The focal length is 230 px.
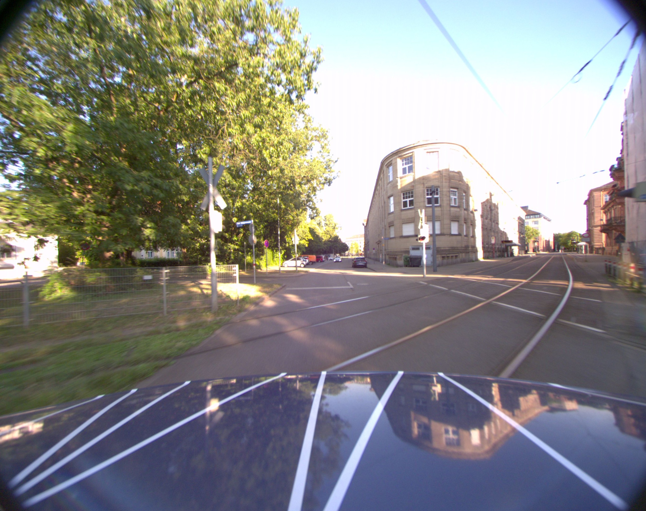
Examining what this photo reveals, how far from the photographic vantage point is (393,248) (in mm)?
32290

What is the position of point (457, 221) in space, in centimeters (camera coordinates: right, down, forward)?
(1746, -473, 2976)

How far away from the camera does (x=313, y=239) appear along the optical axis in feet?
178

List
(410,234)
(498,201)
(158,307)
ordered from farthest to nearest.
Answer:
(498,201) → (410,234) → (158,307)

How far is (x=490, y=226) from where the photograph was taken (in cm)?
4156

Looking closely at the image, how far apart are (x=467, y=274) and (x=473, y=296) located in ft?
32.6

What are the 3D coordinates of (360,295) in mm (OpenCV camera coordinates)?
(1482, 1530, 9194)

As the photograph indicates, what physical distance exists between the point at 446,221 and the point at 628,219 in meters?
14.6

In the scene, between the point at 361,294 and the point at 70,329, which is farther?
the point at 361,294

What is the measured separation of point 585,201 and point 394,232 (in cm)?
8139

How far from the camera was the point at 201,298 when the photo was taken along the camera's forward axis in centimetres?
880

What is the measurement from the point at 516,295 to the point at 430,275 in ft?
30.6

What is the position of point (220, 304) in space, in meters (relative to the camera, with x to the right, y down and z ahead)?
(-3.55, 1.60, 7.77)

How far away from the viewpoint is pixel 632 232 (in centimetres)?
1953

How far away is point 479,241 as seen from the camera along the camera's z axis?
36.6m

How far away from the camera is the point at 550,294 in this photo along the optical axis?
8.74 meters

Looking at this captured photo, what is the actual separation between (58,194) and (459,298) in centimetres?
1450

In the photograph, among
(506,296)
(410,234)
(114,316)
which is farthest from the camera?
(410,234)

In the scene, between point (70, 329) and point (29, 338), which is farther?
point (70, 329)

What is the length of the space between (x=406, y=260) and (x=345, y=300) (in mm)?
21676

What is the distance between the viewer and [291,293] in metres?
10.5

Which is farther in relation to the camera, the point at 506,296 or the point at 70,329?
the point at 506,296

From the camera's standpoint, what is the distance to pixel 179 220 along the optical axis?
1021 cm
